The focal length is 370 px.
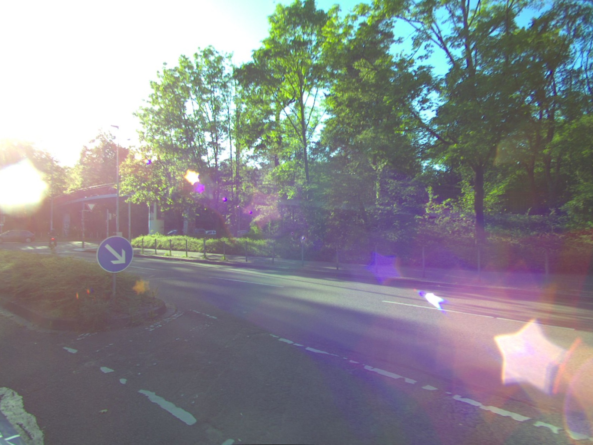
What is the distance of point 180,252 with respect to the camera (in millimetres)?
23516

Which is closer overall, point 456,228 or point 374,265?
point 374,265

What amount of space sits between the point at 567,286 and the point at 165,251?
2207cm

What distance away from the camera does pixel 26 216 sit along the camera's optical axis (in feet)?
178

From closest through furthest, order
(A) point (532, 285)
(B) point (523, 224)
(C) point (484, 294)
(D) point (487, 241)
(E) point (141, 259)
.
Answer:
(C) point (484, 294), (A) point (532, 285), (D) point (487, 241), (B) point (523, 224), (E) point (141, 259)

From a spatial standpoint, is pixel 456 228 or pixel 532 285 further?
pixel 456 228

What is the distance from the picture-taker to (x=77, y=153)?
6950cm

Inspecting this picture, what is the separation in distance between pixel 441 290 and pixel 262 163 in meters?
15.1

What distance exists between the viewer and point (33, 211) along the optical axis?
58.9 m

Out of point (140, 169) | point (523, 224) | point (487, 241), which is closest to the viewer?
point (487, 241)

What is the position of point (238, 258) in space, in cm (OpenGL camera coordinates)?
(-300, -180, -1900)

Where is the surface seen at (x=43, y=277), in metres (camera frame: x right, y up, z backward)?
(-4.65, -0.99, -6.55)

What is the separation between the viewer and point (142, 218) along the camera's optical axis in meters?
57.3

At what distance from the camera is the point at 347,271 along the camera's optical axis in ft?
43.4

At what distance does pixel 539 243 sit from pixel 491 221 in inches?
111

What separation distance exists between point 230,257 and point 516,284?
43.7 ft

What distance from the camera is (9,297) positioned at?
6884 millimetres

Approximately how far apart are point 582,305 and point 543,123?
5.08m

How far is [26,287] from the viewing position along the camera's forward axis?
6.60 m

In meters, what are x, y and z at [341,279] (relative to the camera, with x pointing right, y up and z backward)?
(1.38, -1.72, -11.49)

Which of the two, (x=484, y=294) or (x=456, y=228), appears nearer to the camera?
(x=484, y=294)

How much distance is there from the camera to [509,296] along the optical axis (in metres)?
8.61

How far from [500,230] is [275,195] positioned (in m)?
12.6
